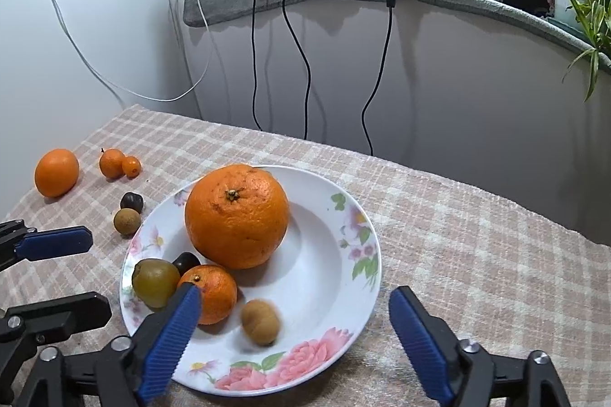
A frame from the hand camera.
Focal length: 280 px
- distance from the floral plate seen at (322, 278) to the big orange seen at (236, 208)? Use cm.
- Looks like 7.2 cm.
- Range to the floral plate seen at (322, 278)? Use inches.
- 7.2 in, roughly.
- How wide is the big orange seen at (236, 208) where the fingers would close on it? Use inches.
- The big orange seen at (236, 208): about 2.7 in.
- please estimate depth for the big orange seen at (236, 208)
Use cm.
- Around 16.4 cm.
